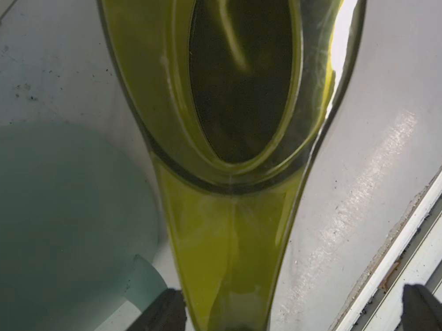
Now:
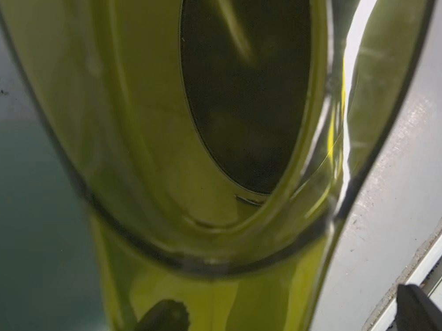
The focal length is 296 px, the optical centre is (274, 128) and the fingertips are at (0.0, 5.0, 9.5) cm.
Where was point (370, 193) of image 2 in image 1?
[349, 183]
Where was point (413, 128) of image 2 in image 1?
[383, 126]
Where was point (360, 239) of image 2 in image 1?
[342, 222]
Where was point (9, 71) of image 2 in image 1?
[41, 80]
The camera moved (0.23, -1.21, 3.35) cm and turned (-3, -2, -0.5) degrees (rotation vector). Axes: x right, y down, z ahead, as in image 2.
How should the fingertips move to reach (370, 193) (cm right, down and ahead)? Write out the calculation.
Same point in image 1: (349, 183)
Lens distortion: small
Without the rotation = (349, 183) rotated by (3, 2, 0.5) degrees = (359, 168)
Parallax in y = 168 - 193 = -25 px
Pixels from centre = 168 - 128 = 40 px
Depth = (focal length * move down - pixels from centre * move ahead) / parallax = (296 * (-1.21) - 40 * 3.35) / (-25) = (-358.16 - 134) / (-25) = -492.16 / (-25) = 19.7 cm
Right of the camera: about 6.3 cm
Down from the camera: about 4.0 cm
Offset = (right, down, depth) - fingertips = (6.3, 4.0, 19.7) - (0.0, 5.0, 9.5) = (6.3, -1.0, 10.2) cm
Is that point where the fingertips would close? no
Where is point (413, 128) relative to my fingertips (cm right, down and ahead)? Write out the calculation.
Same point in image 1: (383, 126)
Lens distortion: small
Without the rotation = (383, 126) rotated by (3, 2, 0.5) degrees = (395, 111)
Parallax in x = 395 - 413 = -18 px
Pixels from centre = 395 - 274 = 121 px
Depth = (focal length * move right - pixels from centre * move ahead) / parallax = (296 * 0.23 - 121 * 3.35) / (-18) = (68.08 - 405.35) / (-18) = -337.27 / (-18) = 18.7 cm
Right of the camera = (x - centre x) * depth / focal length = (413 - 274) * 18.7 / 296 = 8.8 cm
Down from the camera = (y - centre y) * depth / focal length = (128 - 128) * 18.7 / 296 = 0.0 cm
Offset = (right, down, depth) - fingertips = (8.8, 0.0, 18.7) - (0.0, 5.0, 9.5) = (8.8, -5.0, 9.2) cm
Is that point where the fingertips would close? no
